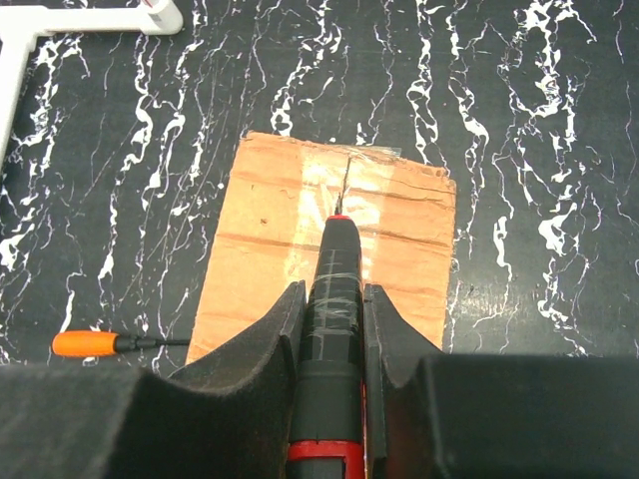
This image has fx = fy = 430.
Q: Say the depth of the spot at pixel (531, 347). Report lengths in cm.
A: About 40.4 cm.
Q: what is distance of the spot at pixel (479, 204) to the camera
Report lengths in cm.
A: About 44.3 cm.
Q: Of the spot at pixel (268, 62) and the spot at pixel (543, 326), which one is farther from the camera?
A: The spot at pixel (268, 62).
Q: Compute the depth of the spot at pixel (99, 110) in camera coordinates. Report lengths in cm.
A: About 55.2 cm.
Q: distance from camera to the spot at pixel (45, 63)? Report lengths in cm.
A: About 58.1 cm.
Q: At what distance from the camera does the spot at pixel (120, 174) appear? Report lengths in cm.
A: About 52.7 cm.
